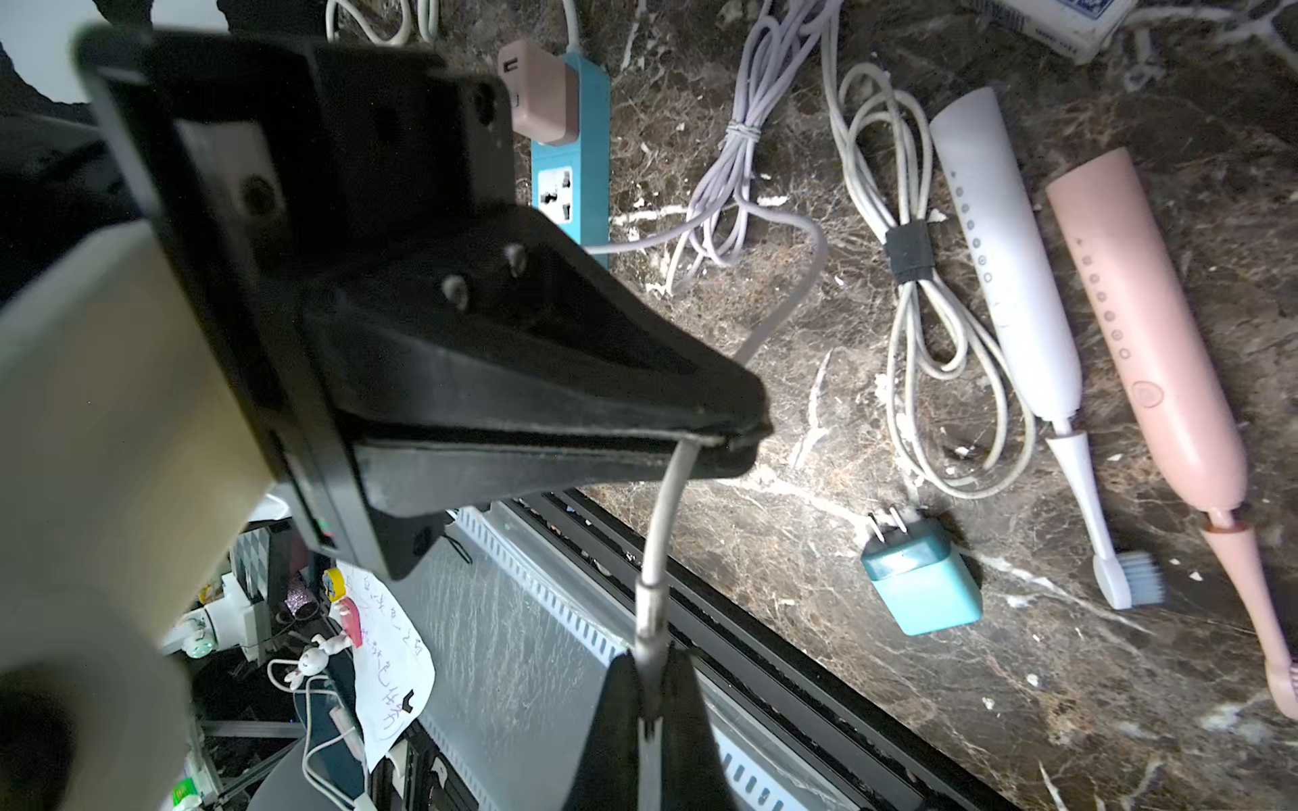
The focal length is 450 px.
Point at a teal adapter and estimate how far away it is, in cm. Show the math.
Pixel: (921, 576)
Edges: (881, 599), (958, 551)
Size in pixels = √((958 − 881)² + (599 − 551)²) = 91 px
Actual size ≈ 4.4 cm
Depth = focal length × actual size / size in pixels = 450 × 4.4 / 91 = 21.8 cm
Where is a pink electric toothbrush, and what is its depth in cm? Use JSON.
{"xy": [1152, 337], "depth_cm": 17.7}
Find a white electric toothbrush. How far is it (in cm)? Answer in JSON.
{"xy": [1005, 281], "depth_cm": 19.9}
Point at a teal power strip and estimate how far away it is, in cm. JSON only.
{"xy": [569, 161], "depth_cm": 31.1}
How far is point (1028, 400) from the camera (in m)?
0.204
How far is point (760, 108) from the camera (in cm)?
25.8
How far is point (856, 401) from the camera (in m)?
0.260
